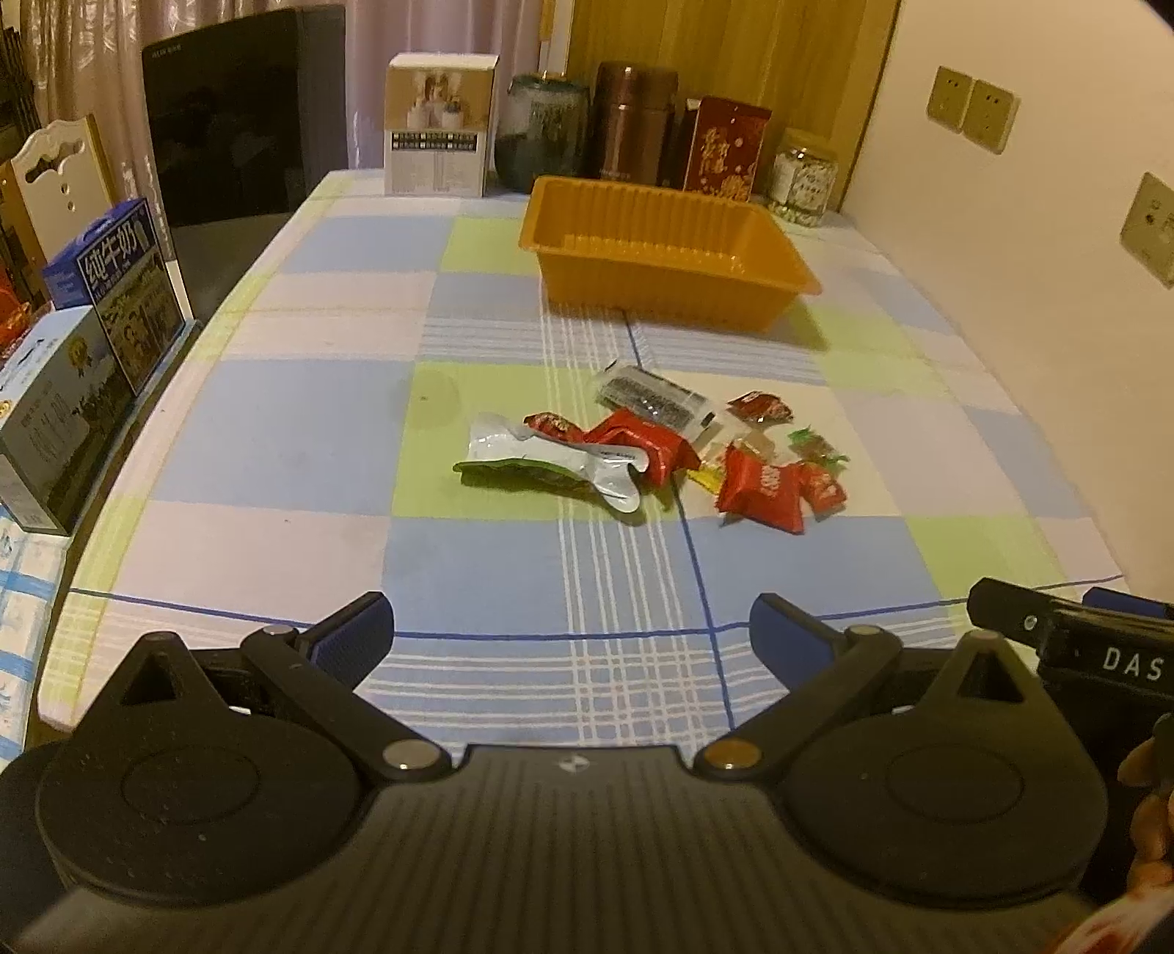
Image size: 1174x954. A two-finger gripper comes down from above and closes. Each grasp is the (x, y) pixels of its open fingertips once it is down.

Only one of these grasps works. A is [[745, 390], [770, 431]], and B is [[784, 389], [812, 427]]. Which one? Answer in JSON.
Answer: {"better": "A", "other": "misses"}

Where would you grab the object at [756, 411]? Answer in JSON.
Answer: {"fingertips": [[743, 381], [774, 443]]}

